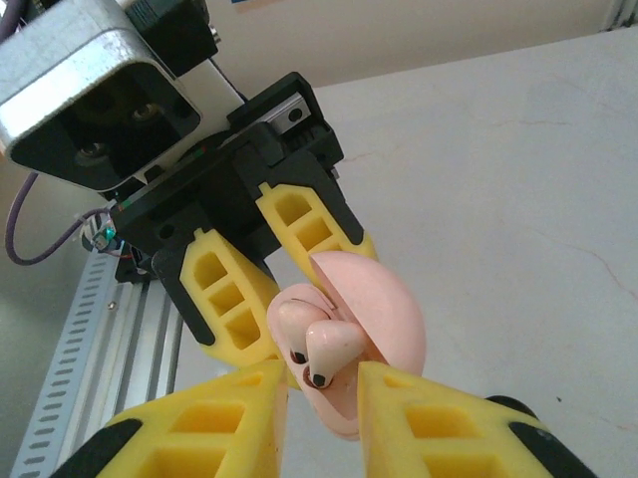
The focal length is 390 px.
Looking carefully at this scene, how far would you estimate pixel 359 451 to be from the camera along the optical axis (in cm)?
29.6

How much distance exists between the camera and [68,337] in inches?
15.91

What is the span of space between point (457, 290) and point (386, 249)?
0.08m

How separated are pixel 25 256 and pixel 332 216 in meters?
0.52

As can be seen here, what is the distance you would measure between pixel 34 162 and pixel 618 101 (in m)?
0.64

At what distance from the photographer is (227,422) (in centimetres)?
7.1

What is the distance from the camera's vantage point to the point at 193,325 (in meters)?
0.13

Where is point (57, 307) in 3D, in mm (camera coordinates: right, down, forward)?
(-290, 76, 434)

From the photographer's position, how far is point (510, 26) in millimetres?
671

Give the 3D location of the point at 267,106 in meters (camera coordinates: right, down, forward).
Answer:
(-0.019, -0.052, 0.154)

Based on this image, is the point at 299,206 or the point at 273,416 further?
the point at 299,206

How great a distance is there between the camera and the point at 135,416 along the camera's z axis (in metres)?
0.06

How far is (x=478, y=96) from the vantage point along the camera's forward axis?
22.04 inches

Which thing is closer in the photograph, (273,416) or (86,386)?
(273,416)

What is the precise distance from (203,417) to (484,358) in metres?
0.31

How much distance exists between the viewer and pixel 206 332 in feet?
0.42

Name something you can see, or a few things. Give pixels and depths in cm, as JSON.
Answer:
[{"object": "earbuds", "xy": [335, 350], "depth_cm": 9.8}]
